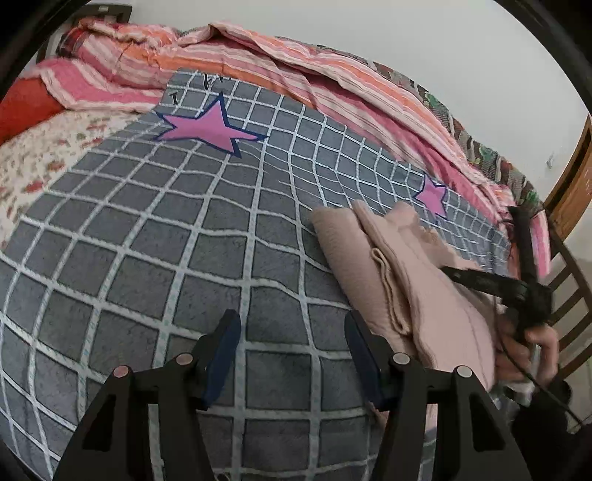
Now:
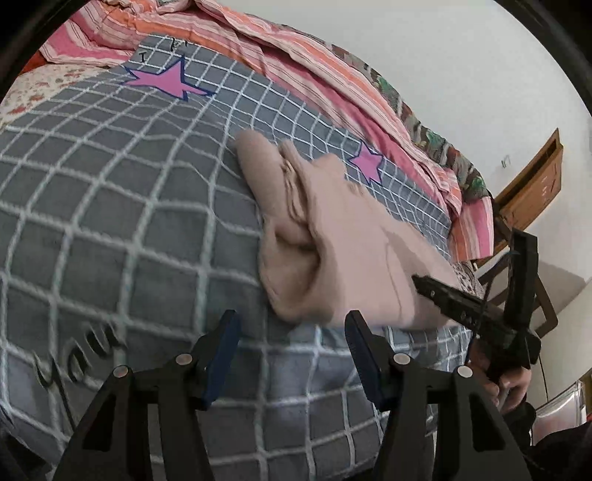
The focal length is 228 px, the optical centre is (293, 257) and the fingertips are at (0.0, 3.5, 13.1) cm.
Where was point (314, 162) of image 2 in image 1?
[388, 217]
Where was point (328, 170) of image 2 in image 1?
[402, 224]
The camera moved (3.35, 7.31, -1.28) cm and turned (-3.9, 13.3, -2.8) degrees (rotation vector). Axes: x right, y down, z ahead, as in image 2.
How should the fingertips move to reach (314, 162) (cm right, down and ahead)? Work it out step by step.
In image 1: (388, 217)
Lens distortion: too large to triangulate
Depth by eye ≈ 32.0 cm
Right of the camera ≈ 3.2 cm
Down from the camera ≈ -14.2 cm
From the fingertips = (right, down, depth) − fingertips = (3.2, -14.2, 32.0) − (0.0, 3.5, 13.1) = (3.2, -17.7, 18.9) cm
Between the fingers? no
